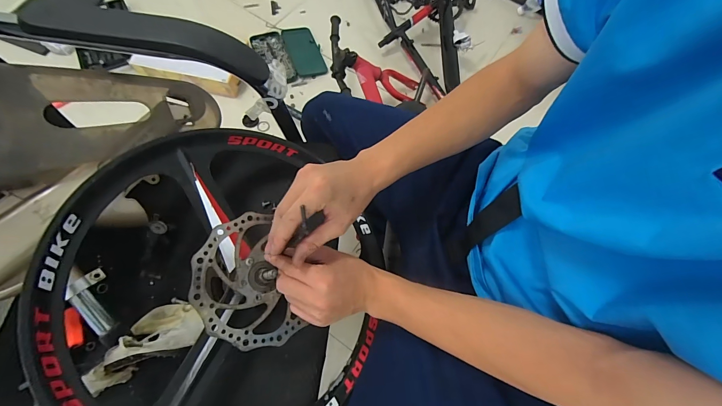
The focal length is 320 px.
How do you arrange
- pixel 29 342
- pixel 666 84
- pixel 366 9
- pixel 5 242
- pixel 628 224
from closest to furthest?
1. pixel 666 84
2. pixel 628 224
3. pixel 29 342
4. pixel 5 242
5. pixel 366 9

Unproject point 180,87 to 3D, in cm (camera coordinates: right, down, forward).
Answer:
(-26.9, -17.3, 47.4)

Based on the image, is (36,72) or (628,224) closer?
(628,224)

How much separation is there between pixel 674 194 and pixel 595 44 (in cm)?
12.6

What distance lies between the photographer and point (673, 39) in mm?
198

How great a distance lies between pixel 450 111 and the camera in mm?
367

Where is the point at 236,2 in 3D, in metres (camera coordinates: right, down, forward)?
(-0.518, -0.830, 1.317)

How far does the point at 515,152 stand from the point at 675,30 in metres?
0.26

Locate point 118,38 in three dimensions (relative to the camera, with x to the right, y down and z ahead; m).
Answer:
(-0.286, -0.194, 0.374)

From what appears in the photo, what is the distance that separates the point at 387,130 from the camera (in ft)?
1.89

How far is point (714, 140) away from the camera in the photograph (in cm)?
18.7

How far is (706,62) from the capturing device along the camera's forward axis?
186 millimetres

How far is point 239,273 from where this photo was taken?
1.182ft

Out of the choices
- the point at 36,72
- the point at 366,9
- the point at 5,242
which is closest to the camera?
the point at 5,242

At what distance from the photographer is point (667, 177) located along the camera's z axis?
0.21m

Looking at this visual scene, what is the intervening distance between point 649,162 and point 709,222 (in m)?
0.05

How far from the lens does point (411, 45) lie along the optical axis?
126.1cm

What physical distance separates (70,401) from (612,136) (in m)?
0.52

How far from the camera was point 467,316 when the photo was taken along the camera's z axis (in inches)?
12.69

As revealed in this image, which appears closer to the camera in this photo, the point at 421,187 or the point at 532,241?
the point at 532,241

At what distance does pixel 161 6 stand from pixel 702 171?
1.74m

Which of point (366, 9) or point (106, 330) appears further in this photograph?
point (366, 9)

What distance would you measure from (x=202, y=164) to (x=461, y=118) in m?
0.33
